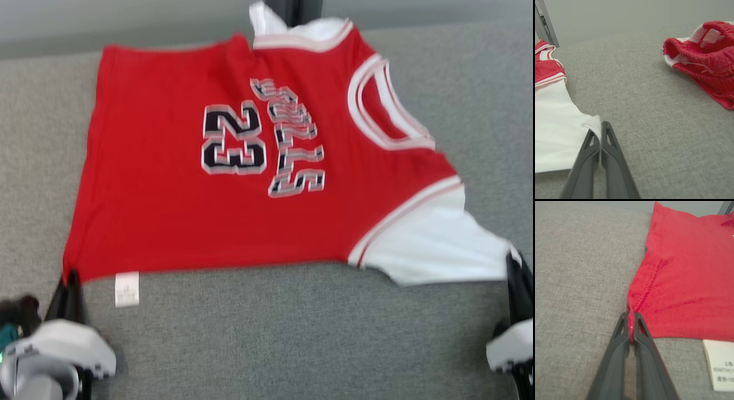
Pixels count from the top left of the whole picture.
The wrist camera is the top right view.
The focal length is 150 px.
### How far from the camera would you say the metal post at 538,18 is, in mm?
499

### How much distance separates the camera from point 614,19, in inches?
23.4

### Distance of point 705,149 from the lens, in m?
0.126

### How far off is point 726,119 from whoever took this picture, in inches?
5.9

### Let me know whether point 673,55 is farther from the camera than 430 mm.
no

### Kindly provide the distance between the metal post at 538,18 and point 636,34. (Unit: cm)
42.6

